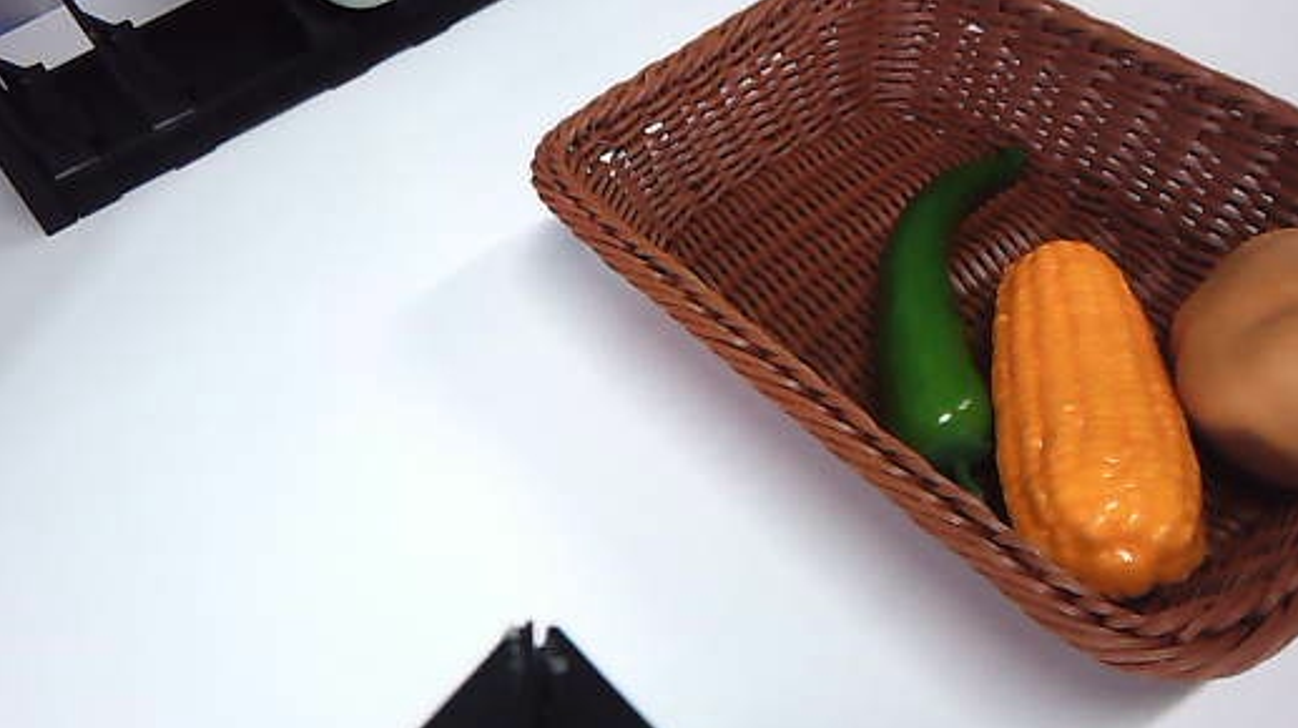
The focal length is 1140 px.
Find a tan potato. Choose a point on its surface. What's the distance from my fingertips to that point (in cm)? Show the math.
Where the fingertips would meet: pixel (535, 666), depth ≈ 13.3 cm
Tan potato: pixel (1251, 357), depth ≈ 30.3 cm
Forward = object depth - fingertip depth = 30.3 - 13.3 = 17.0 cm
Right of the fingertips ≈ 18.9 cm
Down from the fingertips ≈ -4.8 cm
Straight-line distance = √(forward² + right² + down²) = √(17.0² + 18.9² + (-4.8)²) = 25.9 cm
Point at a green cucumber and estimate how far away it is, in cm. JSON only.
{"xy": [932, 312], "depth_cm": 37.5}
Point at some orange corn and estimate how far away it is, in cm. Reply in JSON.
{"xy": [1088, 417], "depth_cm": 31.2}
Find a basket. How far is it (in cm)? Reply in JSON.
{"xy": [719, 237], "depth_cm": 46.0}
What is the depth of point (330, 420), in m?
0.46
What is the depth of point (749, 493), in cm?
40.0
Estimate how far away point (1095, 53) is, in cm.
41.0
